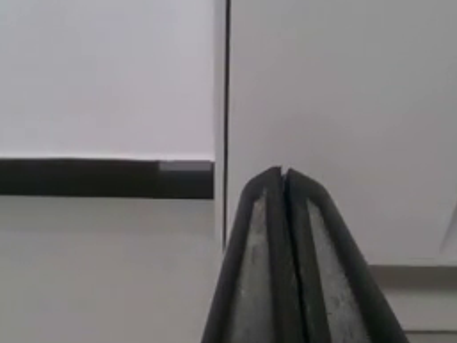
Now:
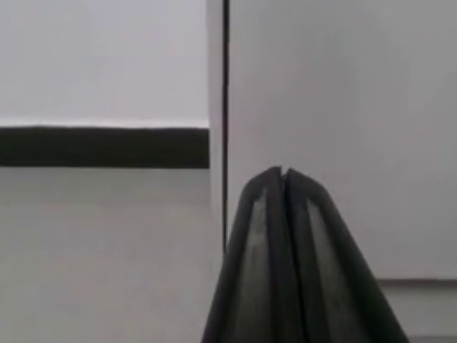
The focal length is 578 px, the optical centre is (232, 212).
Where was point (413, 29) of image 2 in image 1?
[360, 38]
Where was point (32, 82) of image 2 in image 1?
[65, 119]
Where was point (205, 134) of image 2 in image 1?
[208, 165]
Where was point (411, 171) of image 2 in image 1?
[370, 158]
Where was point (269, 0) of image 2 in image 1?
[257, 16]
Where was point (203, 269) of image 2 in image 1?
[205, 276]
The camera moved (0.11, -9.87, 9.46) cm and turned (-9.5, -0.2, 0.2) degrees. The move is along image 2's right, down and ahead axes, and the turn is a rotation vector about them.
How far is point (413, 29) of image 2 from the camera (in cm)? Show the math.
Match in image 1: (360, 38)
Lens distortion: small
Corrected for the turn = (360, 38) rotated by (9.5, 0.2, -0.2) degrees = (370, -74)
Shift in y = -74 − 29 = -103 px
Pixels from centre = -74 − 212 = -286 px
Depth = (focal length × move down − pixels from centre × move ahead) / shift = (578 × (-9.87) − (-286) × 9.46) / (-103) = (-5704.86 − (-2705.56)) / (-103) = -2999.3 / (-103) = 29.1 cm
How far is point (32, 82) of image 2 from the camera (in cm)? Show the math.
Match in image 1: (65, 119)
Lens distortion: small
Corrected for the turn = (65, 119) rotated by (9.5, 0.2, -0.2) degrees = (60, 18)
Shift in y = 18 − 82 = -64 px
Pixels from centre = 18 − 212 = -194 px
Depth = (focal length × move down − pixels from centre × move ahead) / shift = (578 × (-9.87) − (-194) × 9.46) / (-64) = (-5704.86 − (-1835.24)) / (-64) = -3869.62 / (-64) = 60.5 cm
